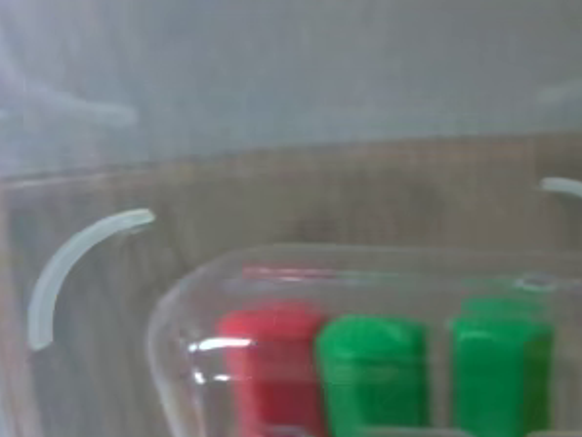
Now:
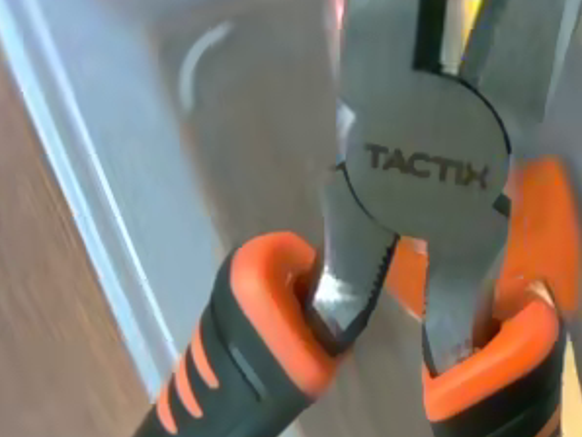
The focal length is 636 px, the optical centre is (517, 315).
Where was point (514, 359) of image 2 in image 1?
moved
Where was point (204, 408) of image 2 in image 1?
moved
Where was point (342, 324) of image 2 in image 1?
moved
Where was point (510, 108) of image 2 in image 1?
moved
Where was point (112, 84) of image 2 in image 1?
out of view
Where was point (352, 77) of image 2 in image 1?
moved
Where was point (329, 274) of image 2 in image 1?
moved
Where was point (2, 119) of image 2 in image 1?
out of view
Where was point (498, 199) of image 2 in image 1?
moved
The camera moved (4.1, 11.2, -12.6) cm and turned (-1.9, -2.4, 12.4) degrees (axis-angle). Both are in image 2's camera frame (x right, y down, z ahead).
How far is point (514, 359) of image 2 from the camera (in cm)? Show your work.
In image 1: it moved, so can't triangulate
Estimated depth ≈ 7.5 cm
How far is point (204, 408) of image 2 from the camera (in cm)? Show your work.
In image 1: it moved, so can't triangulate
Estimated depth ≈ 7.7 cm
